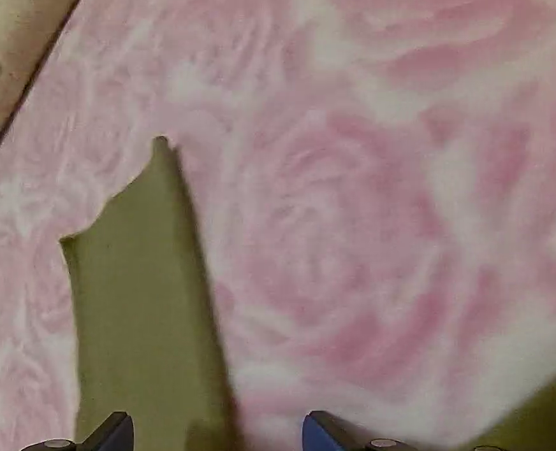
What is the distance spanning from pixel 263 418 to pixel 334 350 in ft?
0.117

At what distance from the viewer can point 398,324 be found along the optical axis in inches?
5.00

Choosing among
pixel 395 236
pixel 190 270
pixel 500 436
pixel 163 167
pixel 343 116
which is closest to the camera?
pixel 500 436

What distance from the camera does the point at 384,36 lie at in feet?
0.495

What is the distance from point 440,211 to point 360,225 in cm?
2.6

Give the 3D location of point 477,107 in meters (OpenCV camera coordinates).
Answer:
(0.057, -0.035, 0.125)

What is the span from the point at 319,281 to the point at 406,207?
0.118ft

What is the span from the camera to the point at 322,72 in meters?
0.166

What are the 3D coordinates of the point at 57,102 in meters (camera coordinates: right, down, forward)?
(-0.167, -0.102, 0.337)

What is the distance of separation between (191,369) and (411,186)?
0.095 meters

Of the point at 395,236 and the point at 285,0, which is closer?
the point at 395,236

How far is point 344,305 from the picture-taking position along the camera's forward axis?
14.0cm

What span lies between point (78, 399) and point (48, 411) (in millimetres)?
73

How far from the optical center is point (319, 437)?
114 millimetres

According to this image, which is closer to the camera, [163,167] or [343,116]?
[343,116]

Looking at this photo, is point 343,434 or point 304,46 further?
point 304,46

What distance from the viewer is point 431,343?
0.391 ft

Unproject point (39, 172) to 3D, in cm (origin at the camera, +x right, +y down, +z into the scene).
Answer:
(-17.7, -4.5, 32.7)

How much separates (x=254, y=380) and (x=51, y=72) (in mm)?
338

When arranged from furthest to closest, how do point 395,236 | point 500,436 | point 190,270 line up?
point 190,270 → point 395,236 → point 500,436

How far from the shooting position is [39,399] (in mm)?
258

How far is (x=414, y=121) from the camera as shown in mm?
138

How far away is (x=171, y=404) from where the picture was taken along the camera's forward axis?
15.5 cm
